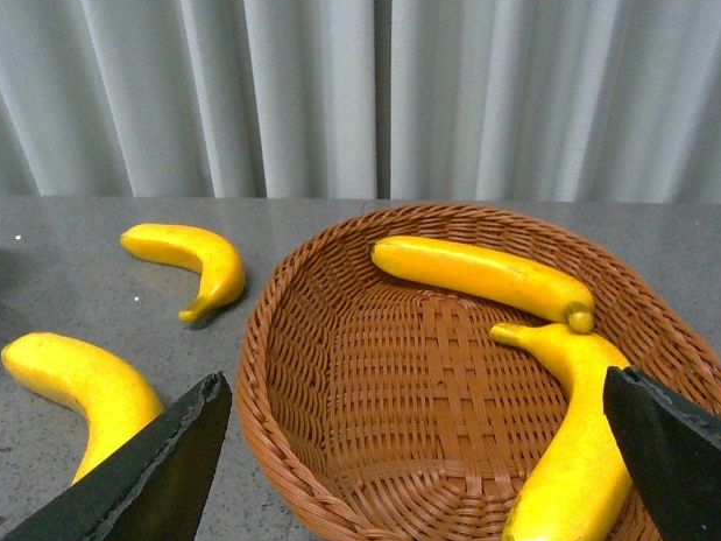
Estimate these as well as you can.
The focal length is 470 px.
Prompt: How much farther off is point (128, 177) than point (549, 476)?
1) 1029 mm
2) 2161 mm
3) 4542 mm
4) 489 mm
Response: 4) 489 mm

Prompt: Looking at this photo, what's the depth of point (142, 218)?
1) 870 mm
2) 409 mm
3) 597 mm
4) 281 mm
Response: 3) 597 mm

Prompt: What's the depth of point (319, 317) in this frame?
1) 844 mm
2) 544 mm
3) 351 mm
4) 226 mm
Response: 3) 351 mm

